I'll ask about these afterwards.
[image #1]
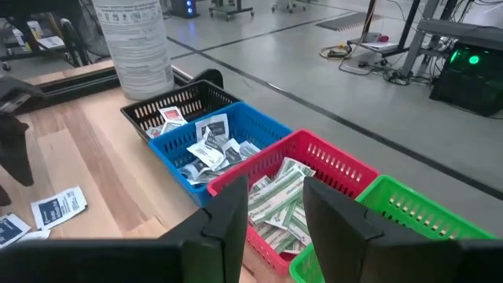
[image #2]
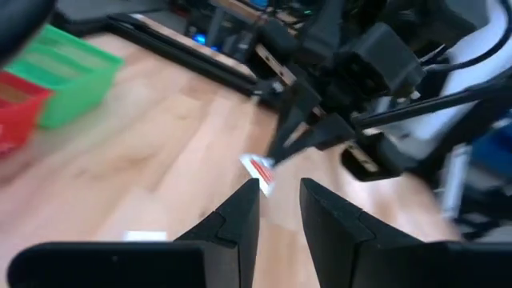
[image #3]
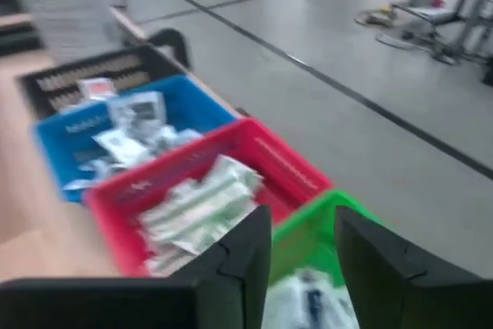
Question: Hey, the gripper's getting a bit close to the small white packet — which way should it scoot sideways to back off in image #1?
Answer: Right.

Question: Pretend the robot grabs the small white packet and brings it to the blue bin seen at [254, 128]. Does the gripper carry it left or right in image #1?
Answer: Right.

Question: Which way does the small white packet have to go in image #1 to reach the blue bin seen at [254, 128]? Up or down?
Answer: Up.

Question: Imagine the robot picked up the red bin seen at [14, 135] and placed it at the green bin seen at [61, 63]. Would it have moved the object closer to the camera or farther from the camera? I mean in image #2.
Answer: Farther.

